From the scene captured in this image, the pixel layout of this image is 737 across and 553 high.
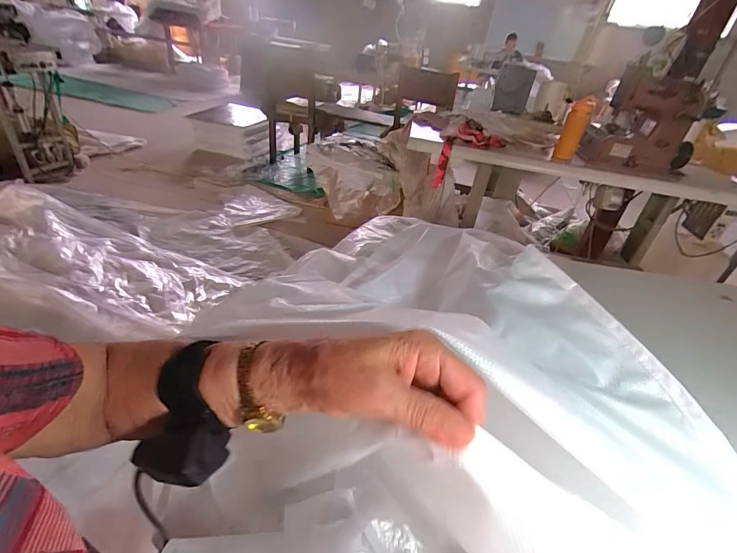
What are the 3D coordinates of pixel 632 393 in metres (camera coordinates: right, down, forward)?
(0.255, 0.113, 0.358)

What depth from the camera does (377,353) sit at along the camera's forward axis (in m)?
0.213

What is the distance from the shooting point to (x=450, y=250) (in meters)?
0.673

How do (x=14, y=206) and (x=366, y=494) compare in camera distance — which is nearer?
(x=366, y=494)

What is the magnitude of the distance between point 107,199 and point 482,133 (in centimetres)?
202.9

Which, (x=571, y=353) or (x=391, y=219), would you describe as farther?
(x=391, y=219)

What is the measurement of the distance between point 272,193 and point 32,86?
1286 mm

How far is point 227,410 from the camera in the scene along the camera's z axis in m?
0.264

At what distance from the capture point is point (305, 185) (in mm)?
2722

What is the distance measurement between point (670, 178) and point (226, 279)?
1680mm

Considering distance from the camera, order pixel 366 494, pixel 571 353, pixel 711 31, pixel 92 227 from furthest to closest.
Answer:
pixel 92 227
pixel 711 31
pixel 571 353
pixel 366 494

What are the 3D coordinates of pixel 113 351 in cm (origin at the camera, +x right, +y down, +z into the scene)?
(-20.3, 6.0, 29.5)

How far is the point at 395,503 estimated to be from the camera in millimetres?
289

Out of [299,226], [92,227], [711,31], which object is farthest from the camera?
[299,226]

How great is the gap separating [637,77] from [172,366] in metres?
1.411

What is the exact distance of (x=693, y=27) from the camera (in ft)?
4.437

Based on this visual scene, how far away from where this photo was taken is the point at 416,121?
154.6 cm

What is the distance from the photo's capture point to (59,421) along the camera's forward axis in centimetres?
25.7

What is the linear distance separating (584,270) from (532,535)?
573 millimetres

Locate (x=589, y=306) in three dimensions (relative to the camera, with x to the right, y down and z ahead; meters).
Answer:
(0.250, 0.034, 0.420)

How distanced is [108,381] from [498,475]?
279mm

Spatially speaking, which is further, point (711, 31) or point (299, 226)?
point (299, 226)

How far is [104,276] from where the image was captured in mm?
1458
